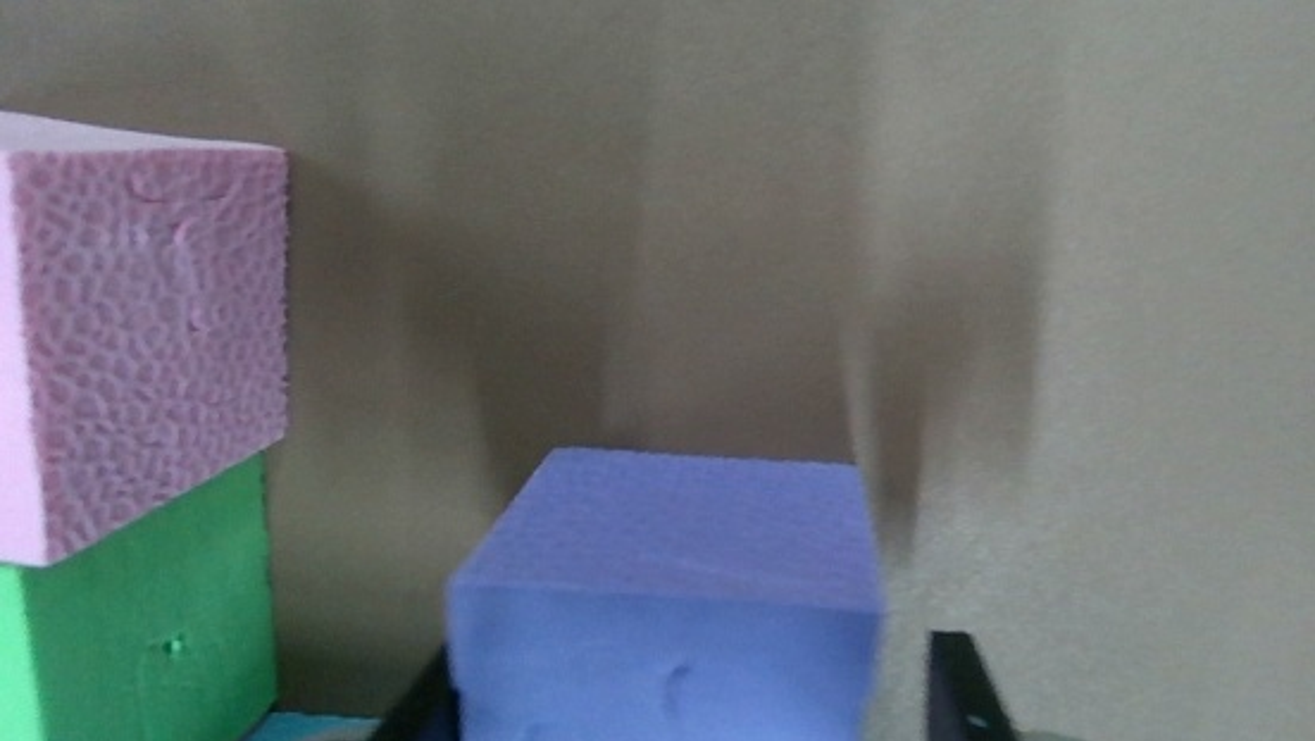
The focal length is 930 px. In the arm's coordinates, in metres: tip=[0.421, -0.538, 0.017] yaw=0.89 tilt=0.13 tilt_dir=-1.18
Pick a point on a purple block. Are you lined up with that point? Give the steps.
Purple block: pixel (663, 615)
Going straight down, the gripper lands at: (711, 700)
Offset right in the picture ≈ -0.001 m
Offset up in the picture ≈ 0.034 m
Picture right, in the arm's axes = (cos(yaw), sin(yaw)) = (cos(0.89), sin(0.89)) = (0.629, 0.777)
Picture up, in the arm's axes = (-sin(yaw), cos(yaw)) = (-0.777, 0.629)
Move = offset right × picture right + offset up × picture up = -0.001 × (0.629, 0.777) + 0.034 × (-0.777, 0.629) = (-0.027, 0.021) m
Target = tip + move = (0.421, -0.538) + (-0.027, 0.021) = (0.394, -0.517) m
Distance to move = √((-0.027)² + 0.021²) = 0.034 m
Lined up (within 0.02 m)? 0.034 ≥ 0.02, so no
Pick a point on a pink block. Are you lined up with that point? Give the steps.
Pink block: pixel (139, 239)
Going straight down, the gripper lands at: (711, 700)
Offset right in the picture ≈ -0.085 m
Offset up in the picture ≈ 0.084 m
Picture right, in the arm's axes = (cos(yaw), sin(yaw)) = (cos(0.89), sin(0.89)) = (0.629, 0.777)
Picture up, in the arm's axes = (-sin(yaw), cos(yaw)) = (-0.777, 0.629)
Move = offset right × picture right + offset up × picture up = -0.085 × (0.629, 0.777) + 0.084 × (-0.777, 0.629) = (-0.119, -0.013) m
Target = tip + move = (0.421, -0.538) + (-0.119, -0.013) = (0.302, -0.551) m
Distance to move = √((-0.119)² + (-0.013)²) = 0.120 m
Lined up (within 0.02 m)? 0.120 ≥ 0.02, so no
